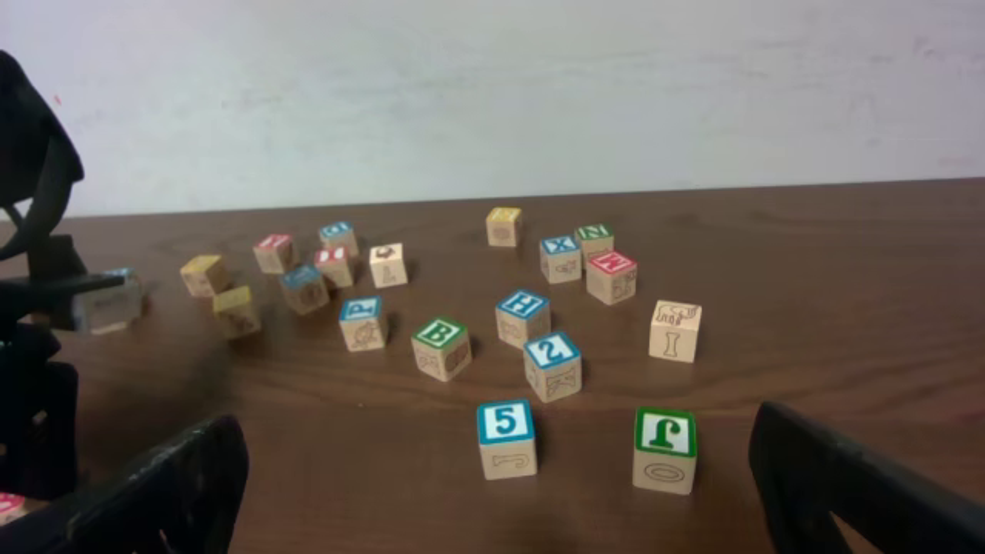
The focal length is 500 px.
1. In a frame centered on the blue-edged cube at 525,308 with image x pointing right, is the x coordinate of the small cube at 674,322 negative or positive?
positive
2. A cursor meant for the small cube at 674,322 was placed on the blue-edged cube at 525,308 by mistake. Which direction, as seen in this photo, corrects it: left or right?
right
3. Which way does the block at 665,448 travel if it's shoved inward, toward the photo's middle, right or left?
left
